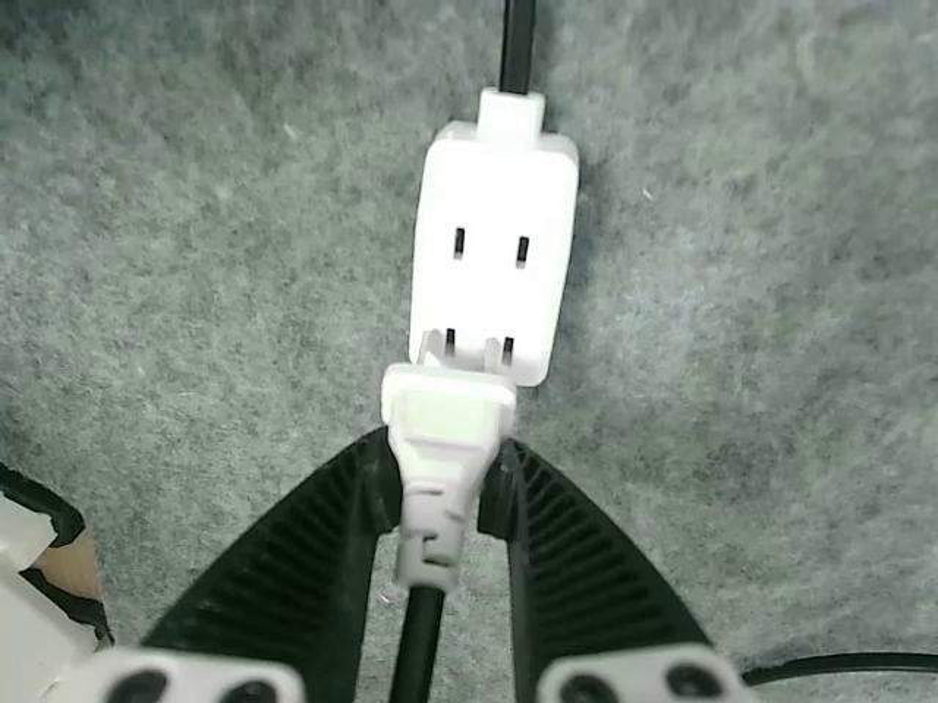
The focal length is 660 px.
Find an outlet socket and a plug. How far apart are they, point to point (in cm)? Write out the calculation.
Outlet socket: pixel (494, 242), depth ≈ 12.6 cm
Plug: pixel (443, 428), depth ≈ 12.1 cm
Offset in the image plane ≈ 3.6 cm
Depth offset = 12.6 − 12.1 = 0.5 cm
Straight-line distance = √(offset in the image plane² + depth offset²) = √(3.6² + 0.5²) = 3.6 cm
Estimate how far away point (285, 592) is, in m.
0.087
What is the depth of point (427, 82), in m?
0.130
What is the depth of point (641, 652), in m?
0.078
